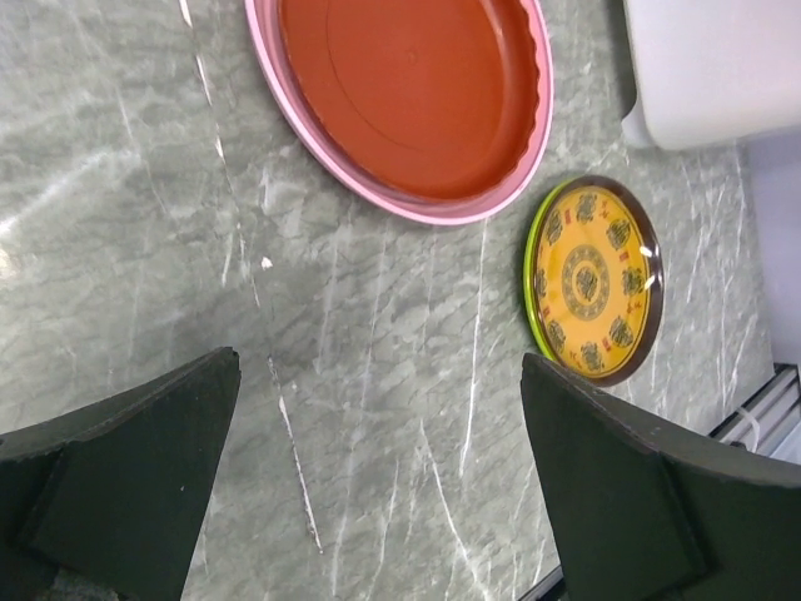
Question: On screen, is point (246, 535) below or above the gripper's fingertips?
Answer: below

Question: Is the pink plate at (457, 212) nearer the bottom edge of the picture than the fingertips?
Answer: no

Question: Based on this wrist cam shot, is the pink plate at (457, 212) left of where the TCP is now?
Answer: no

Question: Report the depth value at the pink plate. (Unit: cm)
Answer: 26.7 centimetres

